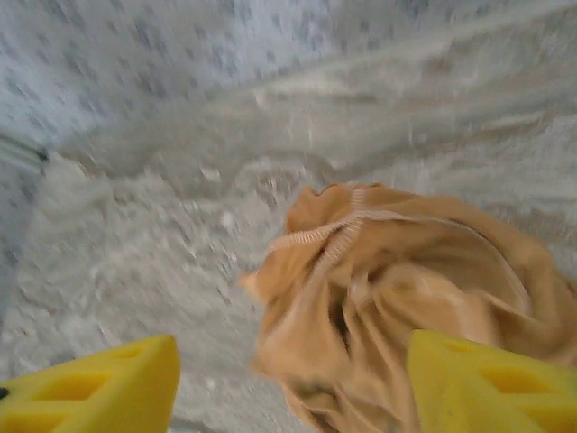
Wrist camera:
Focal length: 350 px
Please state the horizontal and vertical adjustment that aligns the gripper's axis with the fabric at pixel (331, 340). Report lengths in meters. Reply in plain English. The in-plane displacement from the gripper axis to the fabric at pixel (331, 340) amounts to 0.025 m to the right and 0.087 m down.
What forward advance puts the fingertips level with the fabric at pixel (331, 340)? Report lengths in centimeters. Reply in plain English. In the gripper's forward direction, the gap from the tips to the fabric at pixel (331, 340) measures 9.2 cm.
